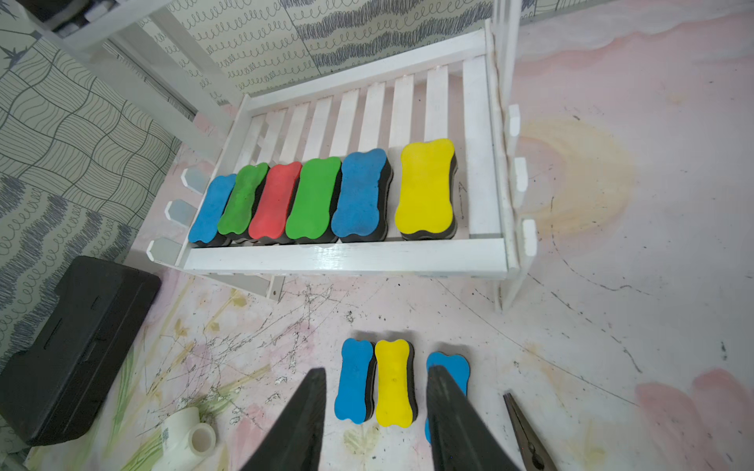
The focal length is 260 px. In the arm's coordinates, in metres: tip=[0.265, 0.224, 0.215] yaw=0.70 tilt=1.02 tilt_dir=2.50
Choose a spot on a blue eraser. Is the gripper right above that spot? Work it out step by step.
Blue eraser: pixel (354, 401)
Where the gripper would land: (445, 387)
Offset right in the image: about -0.088 m
Offset up in the image: about -0.011 m
Image right, in the arm's axes = (cos(yaw), sin(yaw)) = (cos(0.70), sin(0.70)) = (0.765, 0.644)
Image up, in the arm's axes = (-sin(yaw), cos(yaw)) = (-0.644, 0.765)
Move = offset right * image right + offset up * image up = -0.088 * (0.765, 0.644) + (-0.011) * (-0.644, 0.765) = (-0.060, -0.065) m
New position = tip + move = (0.265, 0.224) + (-0.060, -0.065) = (0.205, 0.159) m
Distance to move = sqrt((-0.060)^2 + (-0.065)^2) = 0.088 m
Lined up (within 0.02 m)? 0.088 >= 0.02, so no
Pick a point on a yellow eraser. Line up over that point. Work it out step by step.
Yellow eraser: pixel (396, 401)
Where the gripper would land: (445, 387)
Offset right in the image: about -0.044 m
Offset up in the image: about -0.011 m
Image right, in the arm's axes = (cos(yaw), sin(yaw)) = (cos(0.70), sin(0.70)) = (0.765, 0.644)
Image up, in the arm's axes = (-sin(yaw), cos(yaw)) = (-0.644, 0.765)
Move = offset right * image right + offset up * image up = -0.044 * (0.765, 0.644) + (-0.011) * (-0.644, 0.765) = (-0.027, -0.037) m
New position = tip + move = (0.265, 0.224) + (-0.027, -0.037) = (0.238, 0.187) m
Distance to move = sqrt((-0.027)^2 + (-0.037)^2) = 0.046 m
Already lined up (within 0.02 m)? 0.046 >= 0.02, so no
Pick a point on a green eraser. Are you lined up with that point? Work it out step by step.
Green eraser: pixel (249, 179)
Where the gripper would land: (445, 387)
Offset right in the image: about -0.141 m
Offset up in the image: about 0.159 m
Image right, in the arm's axes = (cos(yaw), sin(yaw)) = (cos(0.70), sin(0.70)) = (0.765, 0.644)
Image up, in the arm's axes = (-sin(yaw), cos(yaw)) = (-0.644, 0.765)
Move = offset right * image right + offset up * image up = -0.141 * (0.765, 0.644) + 0.159 * (-0.644, 0.765) = (-0.210, 0.031) m
New position = tip + move = (0.265, 0.224) + (-0.210, 0.031) = (0.055, 0.255) m
Distance to move = sqrt((-0.210)^2 + 0.031^2) = 0.212 m
Lined up (within 0.02 m)? 0.212 >= 0.02, so no
